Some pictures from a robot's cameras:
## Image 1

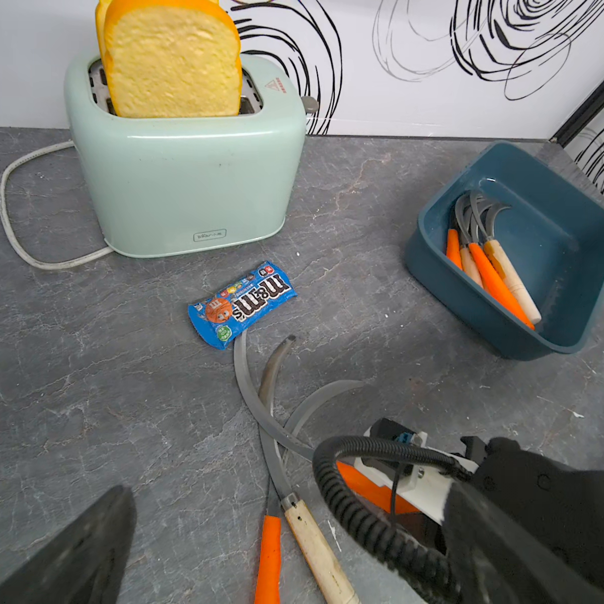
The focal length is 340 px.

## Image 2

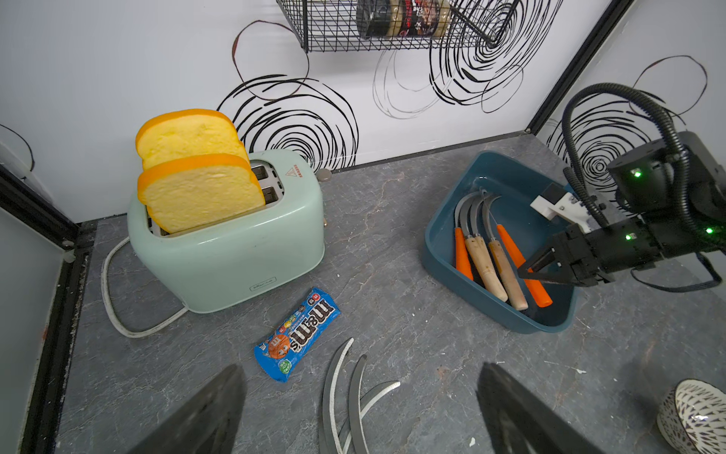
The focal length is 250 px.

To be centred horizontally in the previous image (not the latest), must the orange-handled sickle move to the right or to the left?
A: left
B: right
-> A
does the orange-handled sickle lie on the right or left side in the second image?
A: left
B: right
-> B
